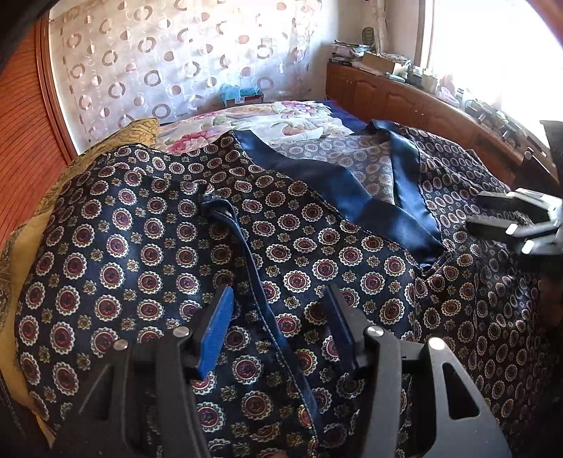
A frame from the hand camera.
The camera depth at the point at (251, 196) is 163 millimetres.
The distance between the lens and the dark navy satin garment located at (116, 247) is 103 millimetres.
Of the yellow pillow located at (141, 130) and the wooden cabinet located at (405, 102), the more distant from the viewpoint is the wooden cabinet.
The camera's distance to the floral bedspread located at (282, 120) comes out to 954 millimetres.
The z-distance from the camera to the point at (191, 237) is 140 millimetres.
From the viewpoint of this photo, the point at (218, 157) is 194 millimetres away.
The estimated depth of the point at (437, 137) from the camera is 238 millimetres.
Measured from the camera, the point at (106, 221) is 104 millimetres away.
